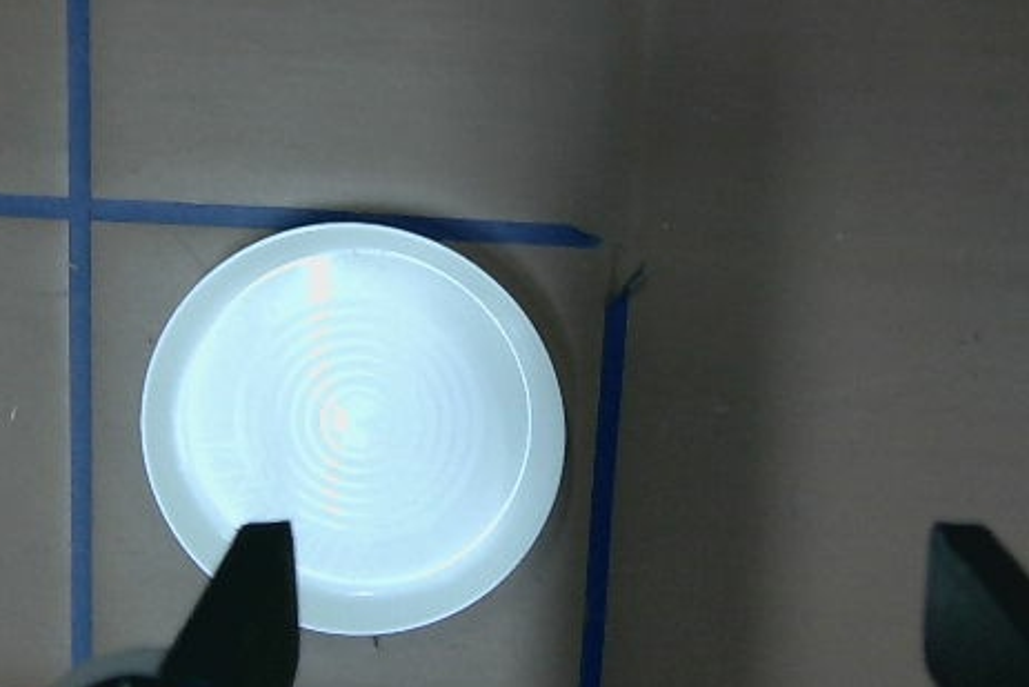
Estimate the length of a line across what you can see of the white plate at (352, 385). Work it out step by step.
True span ≈ 18.8 cm
Edge pixels: (169, 322), (540, 528)
Span in the image = √((540 − 169)² + (528 − 322)²) = 424 px
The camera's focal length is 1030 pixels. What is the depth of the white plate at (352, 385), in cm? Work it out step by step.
Depth = focal length × true span ÷ span in the image = 1030 × 18.8 ÷ 424 = 45.7 cm
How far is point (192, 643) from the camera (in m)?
0.113
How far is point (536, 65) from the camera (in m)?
0.443
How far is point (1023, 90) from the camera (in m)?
0.440
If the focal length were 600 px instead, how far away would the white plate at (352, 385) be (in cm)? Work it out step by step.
Depth = focal length × true span ÷ span in the image = 600 × 18.8 ÷ 424 = 26.6 cm
